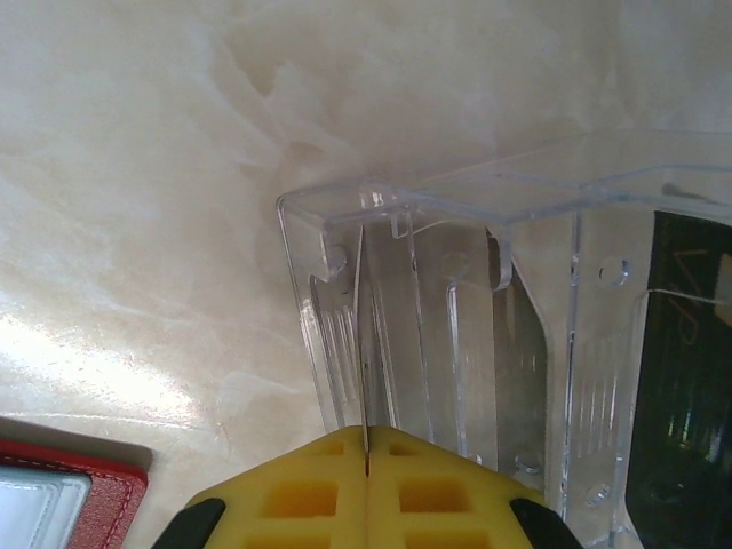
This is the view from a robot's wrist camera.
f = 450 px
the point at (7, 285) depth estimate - 100 mm
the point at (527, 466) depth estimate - 151 mm
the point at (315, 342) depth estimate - 128 mm
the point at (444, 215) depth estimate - 121 mm
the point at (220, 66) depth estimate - 98 mm
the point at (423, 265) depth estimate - 125 mm
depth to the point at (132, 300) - 109 mm
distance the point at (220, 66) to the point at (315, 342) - 73 mm
